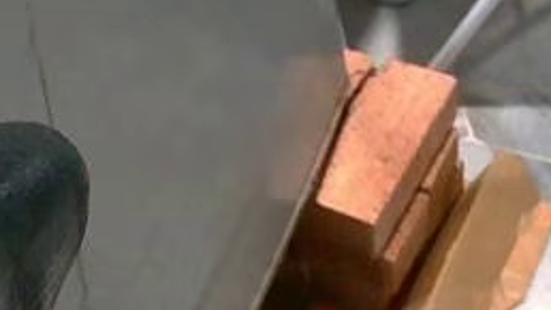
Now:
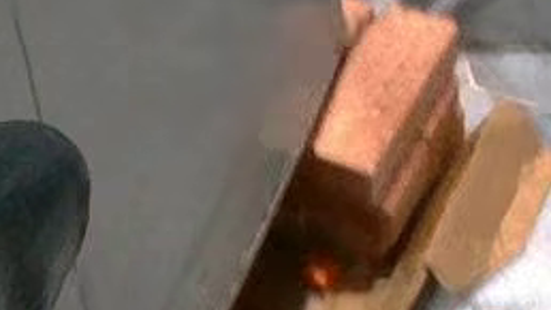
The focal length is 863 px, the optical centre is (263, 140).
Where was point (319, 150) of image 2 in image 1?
[322, 201]
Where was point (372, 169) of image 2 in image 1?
[375, 219]
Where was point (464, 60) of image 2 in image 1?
[463, 114]
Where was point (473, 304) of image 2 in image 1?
out of view
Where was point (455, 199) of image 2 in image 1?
[456, 249]
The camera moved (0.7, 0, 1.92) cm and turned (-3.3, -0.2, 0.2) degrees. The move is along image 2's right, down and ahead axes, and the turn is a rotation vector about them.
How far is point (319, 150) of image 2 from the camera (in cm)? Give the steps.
Match in image 1: (322, 201)
Lens distortion: small
Without the rotation = (322, 201) rotated by (3.3, 0.2, -0.2) degrees = (325, 151)
Parallax in x = 325 - 319 = 6 px, too small to triangulate
Depth: about 78.9 cm
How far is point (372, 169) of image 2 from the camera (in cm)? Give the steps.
Match in image 1: (375, 219)
Lens distortion: small
Without the rotation = (375, 219) rotated by (3.3, 0.2, -0.2) degrees = (378, 169)
Parallax in x = 378 - 372 = 6 px, too small to triangulate
Depth: about 76.8 cm
